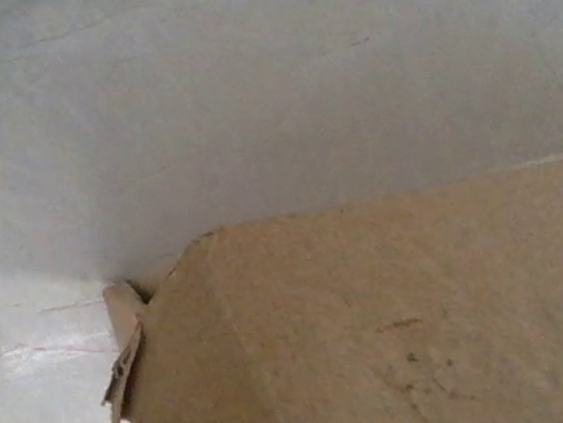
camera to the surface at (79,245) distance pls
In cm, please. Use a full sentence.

Measured from the camera, the surface at (79,245) is 22.6 cm away.

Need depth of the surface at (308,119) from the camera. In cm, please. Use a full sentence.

Measured from the camera, the surface at (308,119) is 24.8 cm away.

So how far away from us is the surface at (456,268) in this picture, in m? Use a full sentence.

From the viewpoint of this photo, the surface at (456,268) is 0.090 m away.

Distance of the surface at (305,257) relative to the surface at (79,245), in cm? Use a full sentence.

A string stretched from the surface at (79,245) to the surface at (305,257) would measure 16.0 cm.

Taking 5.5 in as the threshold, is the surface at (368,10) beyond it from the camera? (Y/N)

Y.

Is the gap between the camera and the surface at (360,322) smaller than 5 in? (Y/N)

Y.

